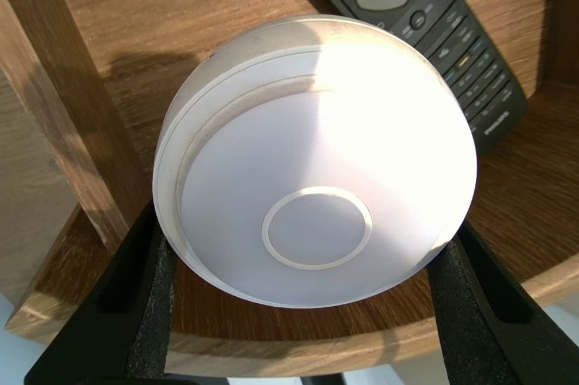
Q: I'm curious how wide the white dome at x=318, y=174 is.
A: Around 7.4 centimetres across.
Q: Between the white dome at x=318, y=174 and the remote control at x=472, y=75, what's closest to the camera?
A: the white dome
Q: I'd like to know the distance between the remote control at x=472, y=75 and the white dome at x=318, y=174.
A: 17.0 centimetres
